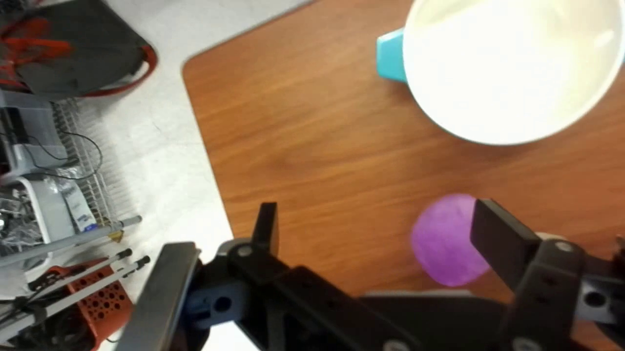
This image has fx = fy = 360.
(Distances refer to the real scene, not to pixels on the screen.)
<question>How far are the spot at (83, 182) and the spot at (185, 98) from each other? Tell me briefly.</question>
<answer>I'd say 47.2 cm.</answer>
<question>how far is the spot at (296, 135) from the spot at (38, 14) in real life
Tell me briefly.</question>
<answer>roughly 113.7 cm</answer>
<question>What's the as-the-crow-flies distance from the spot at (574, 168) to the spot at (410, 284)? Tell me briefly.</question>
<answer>Somewhere around 16.5 cm.</answer>
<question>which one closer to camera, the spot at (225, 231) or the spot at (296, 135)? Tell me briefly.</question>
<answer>The spot at (296, 135) is the nearer one.</answer>
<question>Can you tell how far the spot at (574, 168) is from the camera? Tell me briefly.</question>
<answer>The depth is 28.3 cm.</answer>
